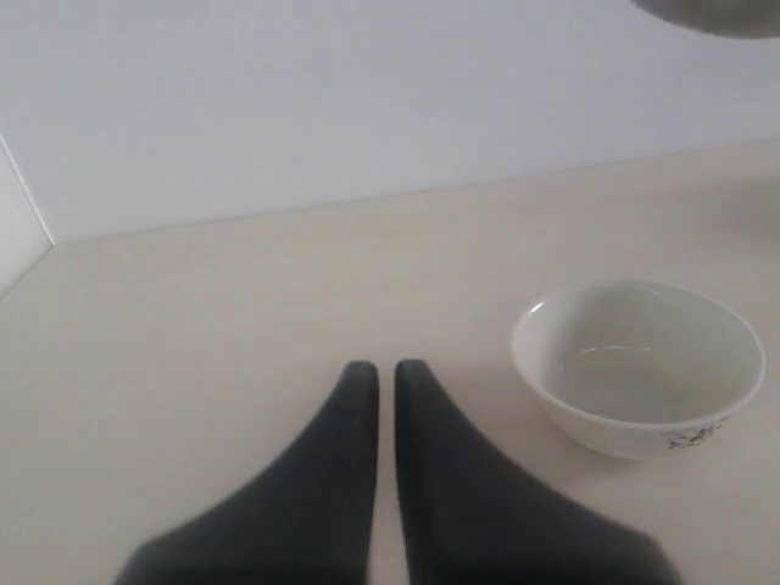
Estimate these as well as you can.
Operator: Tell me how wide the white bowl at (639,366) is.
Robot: 12.1 centimeters.
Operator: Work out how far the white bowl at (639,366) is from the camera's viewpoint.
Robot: 37.4 centimeters.
